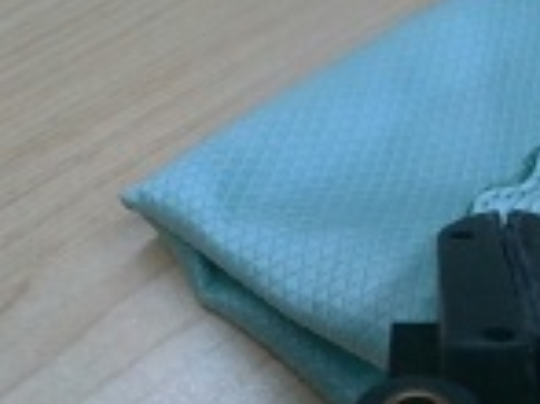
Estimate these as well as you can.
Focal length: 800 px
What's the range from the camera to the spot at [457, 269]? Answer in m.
0.090
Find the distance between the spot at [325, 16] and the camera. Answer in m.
0.213
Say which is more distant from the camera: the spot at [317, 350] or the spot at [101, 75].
spot at [101, 75]
